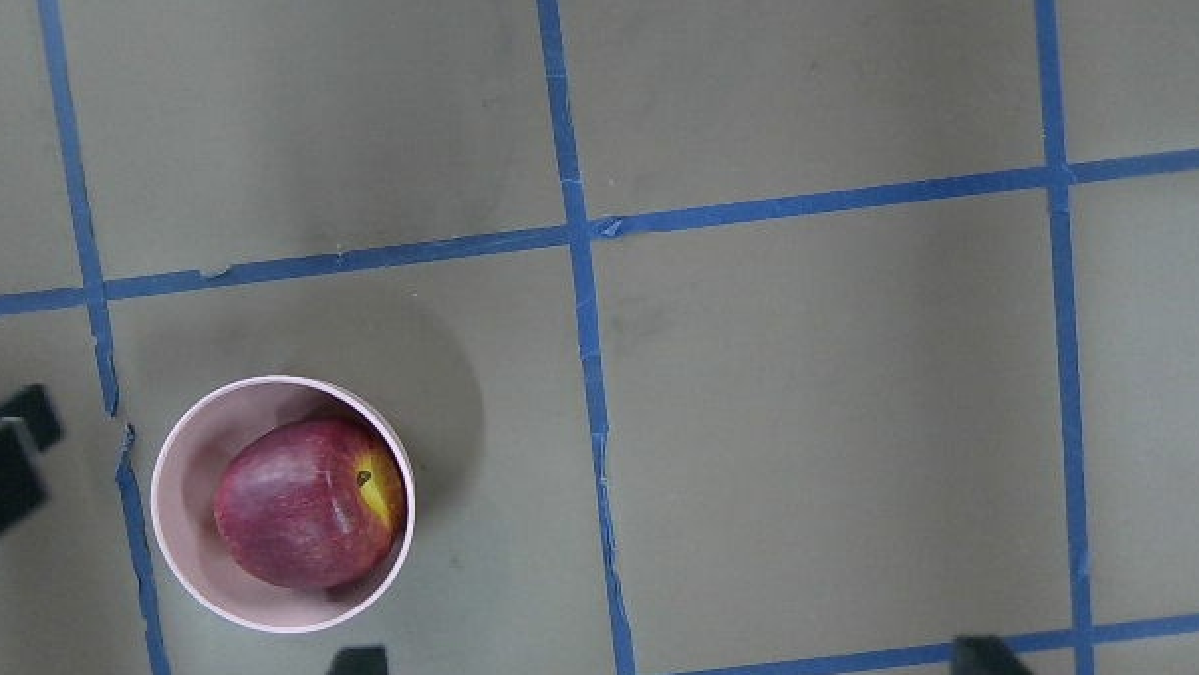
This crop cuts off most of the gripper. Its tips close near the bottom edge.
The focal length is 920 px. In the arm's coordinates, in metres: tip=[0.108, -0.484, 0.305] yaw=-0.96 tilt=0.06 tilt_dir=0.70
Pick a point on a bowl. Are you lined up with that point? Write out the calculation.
Bowl: at (231, 417)
Spot straight below the gripper: (628, 419)
Offset right in the picture: about -0.191 m
Offset up in the picture: about 0.008 m
Picture right, in the arm's axes = (cos(yaw), sin(yaw)) = (cos(-0.96), sin(-0.96)) = (0.574, -0.819)
Picture up, in the arm's axes = (-sin(yaw), cos(yaw)) = (0.819, 0.574)
Move = offset right * picture right + offset up * picture up = -0.191 * (0.574, -0.819) + 0.008 * (0.819, 0.574) = (-0.103, 0.161) m
Target = tip + move = (0.108, -0.484) + (-0.103, 0.161) = (0.005, -0.323) m
Distance to move = sqrt((-0.103)^2 + 0.161^2) = 0.191 m
Lined up (within 0.02 m)? 0.191 >= 0.02, so no
